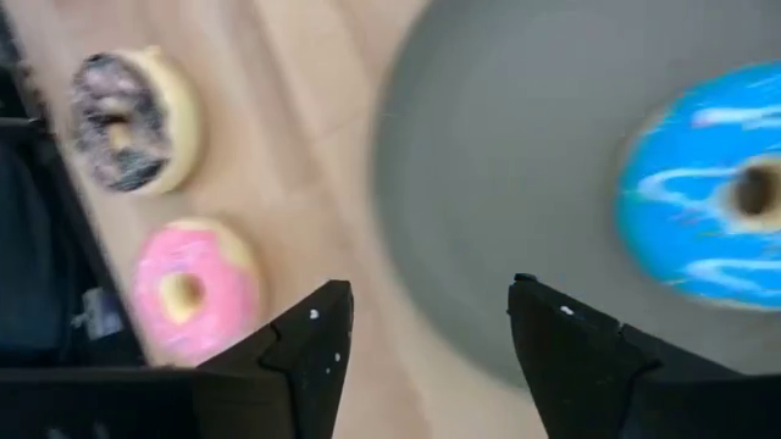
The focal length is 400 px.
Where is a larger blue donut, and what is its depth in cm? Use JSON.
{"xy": [696, 245], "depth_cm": 12.9}
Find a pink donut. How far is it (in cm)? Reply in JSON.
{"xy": [197, 292], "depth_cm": 23.6}
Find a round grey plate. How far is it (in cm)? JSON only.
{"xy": [532, 78], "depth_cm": 16.4}
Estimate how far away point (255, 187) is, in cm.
22.9
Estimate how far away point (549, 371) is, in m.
0.083
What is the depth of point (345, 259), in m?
0.213
